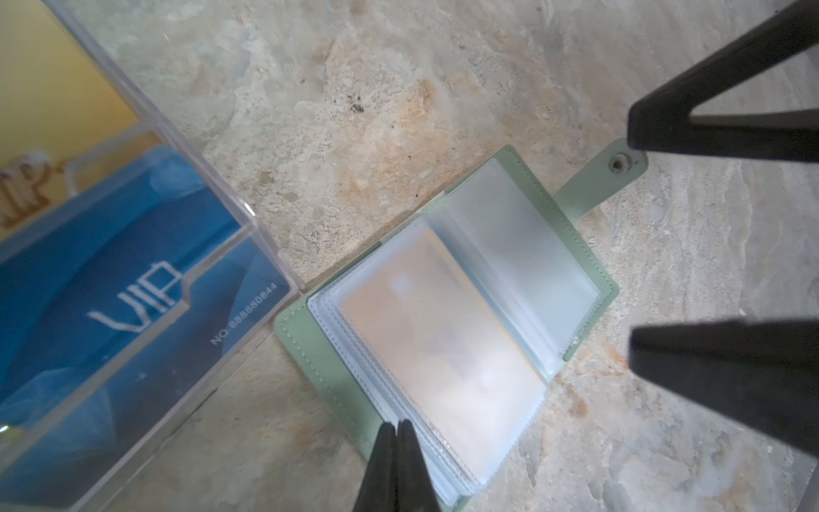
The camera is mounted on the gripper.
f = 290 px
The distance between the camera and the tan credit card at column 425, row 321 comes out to 12 cm.
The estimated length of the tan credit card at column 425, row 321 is 9 cm.
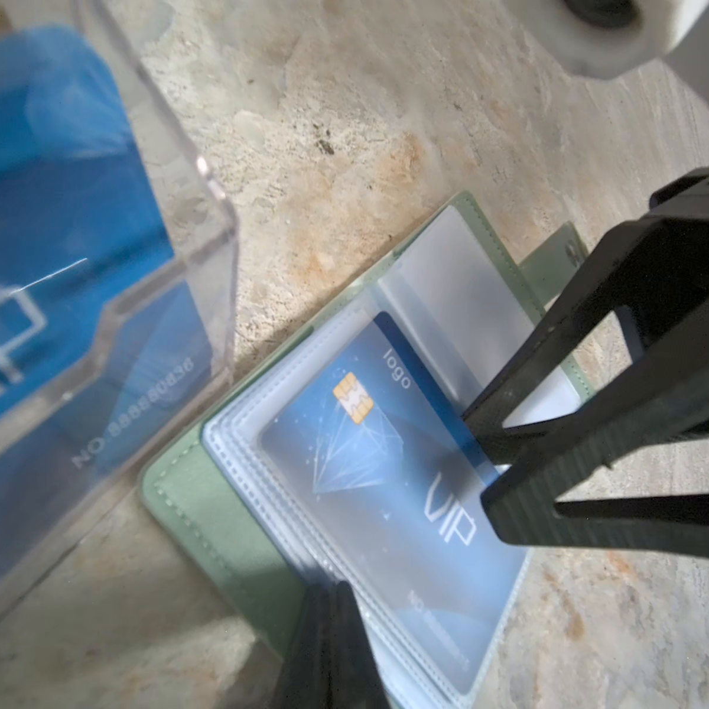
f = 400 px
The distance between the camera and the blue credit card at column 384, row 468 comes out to 11 cm.
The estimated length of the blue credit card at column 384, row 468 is 9 cm.
